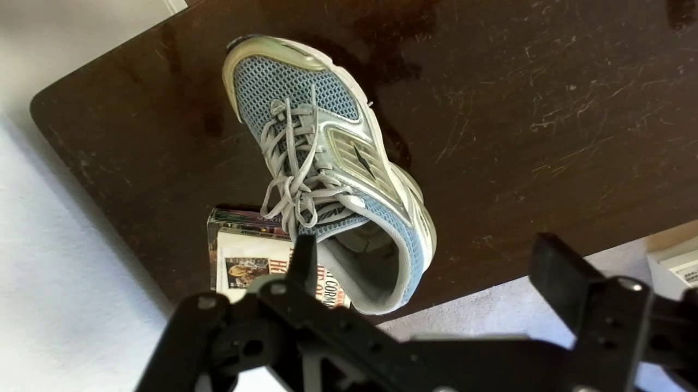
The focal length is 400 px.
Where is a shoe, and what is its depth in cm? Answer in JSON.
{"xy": [352, 199], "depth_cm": 28.3}
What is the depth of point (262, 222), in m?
0.517
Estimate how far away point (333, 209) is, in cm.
29.1
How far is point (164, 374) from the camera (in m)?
0.083
